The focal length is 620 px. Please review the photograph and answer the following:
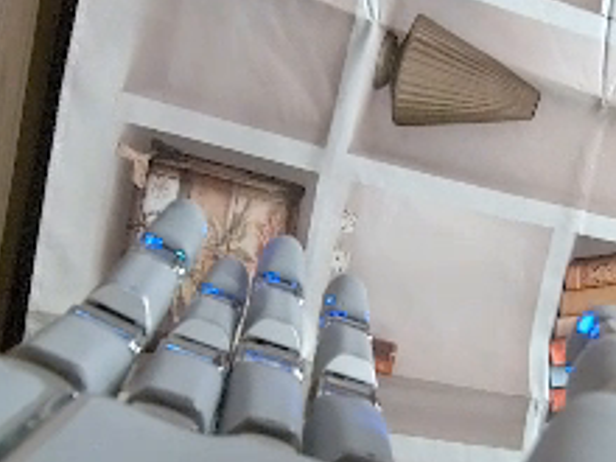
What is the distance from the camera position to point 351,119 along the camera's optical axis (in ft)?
1.545

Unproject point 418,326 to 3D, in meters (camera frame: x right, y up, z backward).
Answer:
(0.089, -0.070, -0.476)

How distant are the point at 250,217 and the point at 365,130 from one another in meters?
0.105

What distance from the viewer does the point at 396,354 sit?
1.544ft

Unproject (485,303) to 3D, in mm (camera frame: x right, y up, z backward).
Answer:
(146, -55, -485)

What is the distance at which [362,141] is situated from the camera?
47.3 centimetres

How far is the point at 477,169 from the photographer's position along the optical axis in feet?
1.595

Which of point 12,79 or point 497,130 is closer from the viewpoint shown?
point 12,79

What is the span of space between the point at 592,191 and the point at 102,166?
37.8 cm

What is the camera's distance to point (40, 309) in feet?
1.417

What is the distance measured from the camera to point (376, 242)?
0.477 metres

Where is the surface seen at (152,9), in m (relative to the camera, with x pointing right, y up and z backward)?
(-0.100, 0.136, -0.446)

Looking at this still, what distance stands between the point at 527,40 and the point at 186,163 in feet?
0.906

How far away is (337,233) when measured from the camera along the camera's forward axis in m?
0.473

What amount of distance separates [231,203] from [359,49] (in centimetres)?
14.0

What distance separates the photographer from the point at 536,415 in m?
0.478

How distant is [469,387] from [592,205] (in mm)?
175

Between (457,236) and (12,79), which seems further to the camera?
(457,236)

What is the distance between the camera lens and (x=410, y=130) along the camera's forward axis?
478 millimetres

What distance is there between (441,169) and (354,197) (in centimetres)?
7.3
